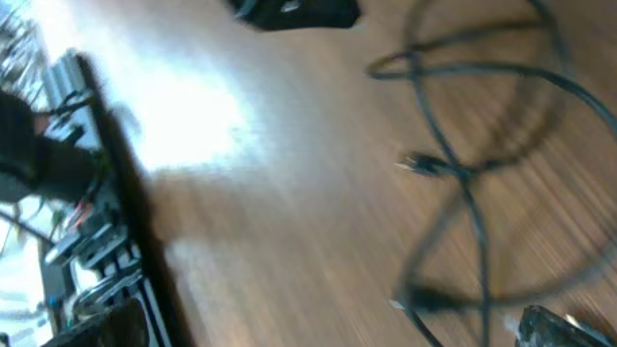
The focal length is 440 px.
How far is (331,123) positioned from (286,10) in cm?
18.1

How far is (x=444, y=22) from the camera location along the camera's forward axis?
38.1 cm

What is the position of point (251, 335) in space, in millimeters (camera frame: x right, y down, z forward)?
(-49, 142, 390)

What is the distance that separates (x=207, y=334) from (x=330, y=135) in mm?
214

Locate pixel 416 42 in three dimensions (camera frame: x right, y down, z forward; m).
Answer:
(0.098, -0.118, 0.389)

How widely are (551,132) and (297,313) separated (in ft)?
0.821

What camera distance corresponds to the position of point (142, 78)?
0.542 m

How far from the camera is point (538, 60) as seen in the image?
13.25 inches

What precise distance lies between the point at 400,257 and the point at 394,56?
7.11 inches

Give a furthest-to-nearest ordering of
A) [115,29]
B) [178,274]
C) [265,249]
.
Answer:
[115,29] → [178,274] → [265,249]

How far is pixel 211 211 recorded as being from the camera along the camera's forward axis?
444 mm

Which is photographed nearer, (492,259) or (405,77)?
(492,259)

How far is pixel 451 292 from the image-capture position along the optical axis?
0.324 meters

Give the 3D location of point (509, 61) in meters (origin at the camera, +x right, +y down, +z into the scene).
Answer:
(0.165, -0.092, 0.347)

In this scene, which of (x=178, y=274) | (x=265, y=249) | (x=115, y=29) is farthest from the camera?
(x=115, y=29)

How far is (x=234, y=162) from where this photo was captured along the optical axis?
44.6 centimetres

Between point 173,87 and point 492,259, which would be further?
point 173,87

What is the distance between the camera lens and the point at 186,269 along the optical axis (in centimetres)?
44.0

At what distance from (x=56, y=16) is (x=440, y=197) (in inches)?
24.75

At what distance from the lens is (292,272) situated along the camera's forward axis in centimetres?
38.7

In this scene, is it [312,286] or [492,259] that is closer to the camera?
[492,259]

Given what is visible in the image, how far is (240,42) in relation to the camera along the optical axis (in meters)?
0.484

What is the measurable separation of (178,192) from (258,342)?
0.582 ft
